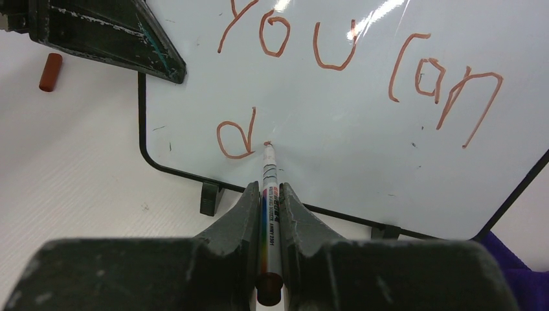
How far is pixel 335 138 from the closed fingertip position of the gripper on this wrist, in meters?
0.078

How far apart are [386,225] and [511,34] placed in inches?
6.05

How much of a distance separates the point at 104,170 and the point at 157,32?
0.144 meters

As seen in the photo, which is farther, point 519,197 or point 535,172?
point 519,197

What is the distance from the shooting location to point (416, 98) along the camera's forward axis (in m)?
0.185

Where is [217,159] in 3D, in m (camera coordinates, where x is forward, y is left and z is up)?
(0.231, 0.046, -0.002)

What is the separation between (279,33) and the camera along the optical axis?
17.8 cm

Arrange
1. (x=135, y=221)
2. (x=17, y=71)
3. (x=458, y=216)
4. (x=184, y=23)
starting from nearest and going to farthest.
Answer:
(x=184, y=23) < (x=458, y=216) < (x=135, y=221) < (x=17, y=71)

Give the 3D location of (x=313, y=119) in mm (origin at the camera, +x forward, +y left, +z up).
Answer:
(200, -29, 26)

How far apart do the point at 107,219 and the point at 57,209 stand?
0.043 m

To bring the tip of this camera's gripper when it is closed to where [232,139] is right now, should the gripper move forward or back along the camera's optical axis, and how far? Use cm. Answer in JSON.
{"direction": "forward", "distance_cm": 7.0}

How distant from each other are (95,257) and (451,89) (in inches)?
8.17

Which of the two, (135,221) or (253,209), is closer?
(253,209)

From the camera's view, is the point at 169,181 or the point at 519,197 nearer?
the point at 169,181

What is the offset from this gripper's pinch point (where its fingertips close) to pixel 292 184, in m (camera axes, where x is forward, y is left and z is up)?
(0.081, -0.018, -0.007)

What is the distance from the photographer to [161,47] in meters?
0.189

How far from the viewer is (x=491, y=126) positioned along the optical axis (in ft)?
0.609

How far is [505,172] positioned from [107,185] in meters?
0.321

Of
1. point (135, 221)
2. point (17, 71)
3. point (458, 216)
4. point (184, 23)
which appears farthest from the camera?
point (17, 71)

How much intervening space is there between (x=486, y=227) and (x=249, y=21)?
9.41 inches

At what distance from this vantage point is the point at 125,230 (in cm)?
23.8

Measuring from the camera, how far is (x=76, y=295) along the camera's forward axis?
3.1 cm

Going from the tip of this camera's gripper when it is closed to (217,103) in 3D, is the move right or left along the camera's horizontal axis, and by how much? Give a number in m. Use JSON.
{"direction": "left", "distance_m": 0.039}

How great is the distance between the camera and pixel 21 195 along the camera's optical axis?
0.238 m

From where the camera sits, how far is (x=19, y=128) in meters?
0.262

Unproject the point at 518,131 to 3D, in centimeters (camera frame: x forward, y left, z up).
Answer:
(18.4, -16.3, 1.6)

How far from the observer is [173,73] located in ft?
0.648
